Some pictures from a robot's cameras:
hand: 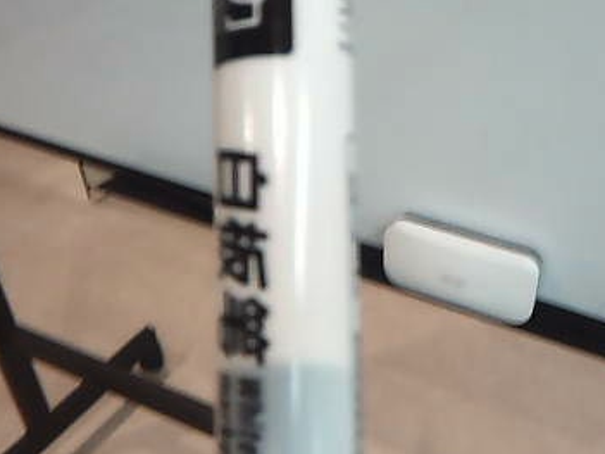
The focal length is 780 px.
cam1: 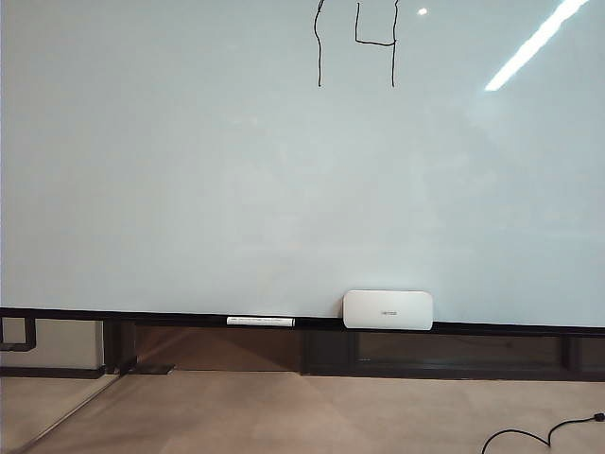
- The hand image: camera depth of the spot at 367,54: 0.6 m
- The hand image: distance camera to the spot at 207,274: 1.8 m
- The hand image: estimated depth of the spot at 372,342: 1.5 m
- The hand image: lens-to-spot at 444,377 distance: 1.4 m
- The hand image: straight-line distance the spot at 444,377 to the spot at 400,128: 0.9 m
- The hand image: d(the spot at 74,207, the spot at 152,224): 0.2 m
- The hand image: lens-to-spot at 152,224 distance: 1.9 m
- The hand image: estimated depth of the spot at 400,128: 0.6 m
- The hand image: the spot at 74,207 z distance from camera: 2.0 m
